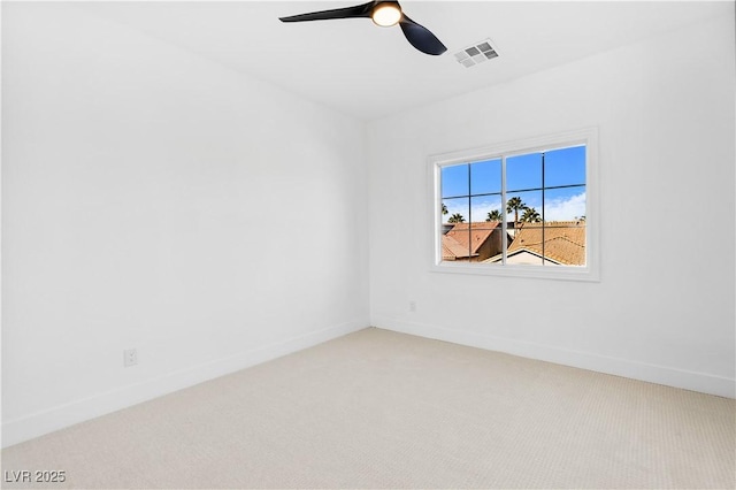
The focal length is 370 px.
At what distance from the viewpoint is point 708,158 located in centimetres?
257

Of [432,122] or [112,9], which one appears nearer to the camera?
[112,9]

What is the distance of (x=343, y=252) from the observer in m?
4.29

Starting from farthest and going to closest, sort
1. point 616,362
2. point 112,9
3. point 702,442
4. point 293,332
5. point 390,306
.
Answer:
point 390,306, point 293,332, point 616,362, point 112,9, point 702,442

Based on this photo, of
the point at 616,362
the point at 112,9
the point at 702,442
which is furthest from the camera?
the point at 616,362

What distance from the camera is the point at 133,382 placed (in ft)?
8.41

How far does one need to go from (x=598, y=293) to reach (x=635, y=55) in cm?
186

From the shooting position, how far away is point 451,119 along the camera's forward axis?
12.7ft

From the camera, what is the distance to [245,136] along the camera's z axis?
3277mm

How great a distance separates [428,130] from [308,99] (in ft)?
4.32

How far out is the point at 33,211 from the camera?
85.1 inches

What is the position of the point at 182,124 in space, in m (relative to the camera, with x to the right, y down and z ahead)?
(-1.42, -0.92, 2.85)

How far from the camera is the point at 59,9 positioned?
89.3 inches

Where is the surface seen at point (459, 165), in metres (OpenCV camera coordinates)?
(0.98, -0.86, 4.00)

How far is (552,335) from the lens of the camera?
329cm

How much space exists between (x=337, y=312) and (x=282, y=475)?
2463 mm

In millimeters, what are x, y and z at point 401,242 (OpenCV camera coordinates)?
(395, -33, 4328)

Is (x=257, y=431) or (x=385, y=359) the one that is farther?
(x=385, y=359)

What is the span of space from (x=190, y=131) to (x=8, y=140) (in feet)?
3.52

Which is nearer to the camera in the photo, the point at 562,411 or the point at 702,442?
the point at 702,442

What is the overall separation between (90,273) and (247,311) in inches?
48.3

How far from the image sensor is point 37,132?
218cm

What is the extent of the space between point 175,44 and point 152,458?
9.04 ft
